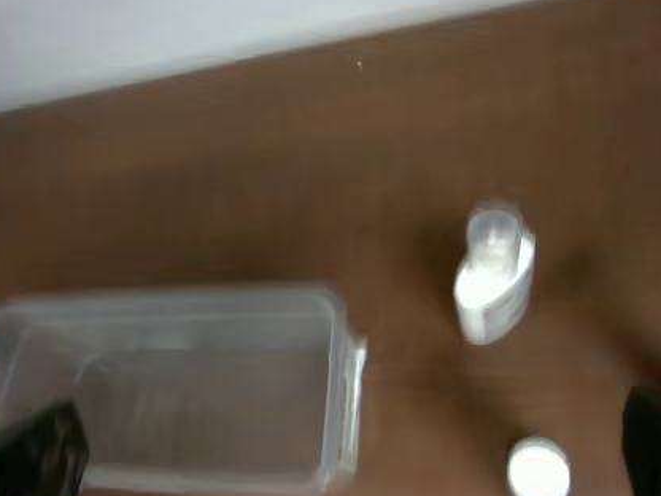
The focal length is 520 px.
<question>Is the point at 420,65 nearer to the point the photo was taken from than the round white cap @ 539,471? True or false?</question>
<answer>False</answer>
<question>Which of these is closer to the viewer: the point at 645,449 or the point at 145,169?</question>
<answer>The point at 645,449</answer>
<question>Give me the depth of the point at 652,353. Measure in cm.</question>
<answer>~36.4 cm</answer>
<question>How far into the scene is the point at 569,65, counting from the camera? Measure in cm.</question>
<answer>~48.5 cm</answer>
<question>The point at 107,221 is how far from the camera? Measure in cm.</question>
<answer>~57.9 cm</answer>
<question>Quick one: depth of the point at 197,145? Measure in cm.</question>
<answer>~58.7 cm</answer>
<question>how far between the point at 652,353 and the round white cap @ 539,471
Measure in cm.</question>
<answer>~16.8 cm</answer>
